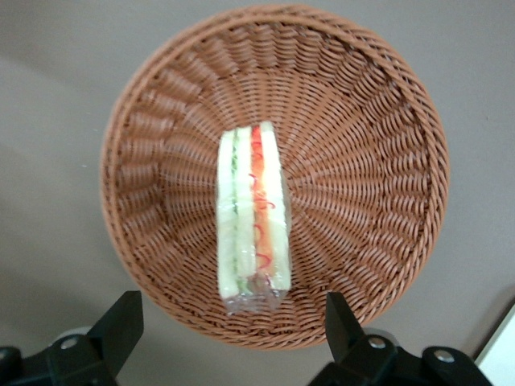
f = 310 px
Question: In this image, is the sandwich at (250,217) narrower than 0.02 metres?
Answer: no

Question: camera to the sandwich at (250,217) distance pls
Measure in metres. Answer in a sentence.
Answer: Seen from the camera, the sandwich at (250,217) lies at a depth of 0.218 metres.

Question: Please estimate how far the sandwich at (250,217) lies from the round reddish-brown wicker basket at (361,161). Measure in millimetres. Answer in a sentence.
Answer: Taking depth into account, the sandwich at (250,217) and the round reddish-brown wicker basket at (361,161) are 134 millimetres apart.

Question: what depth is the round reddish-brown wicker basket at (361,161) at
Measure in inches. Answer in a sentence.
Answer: The camera is separated from the round reddish-brown wicker basket at (361,161) by 11.5 inches.

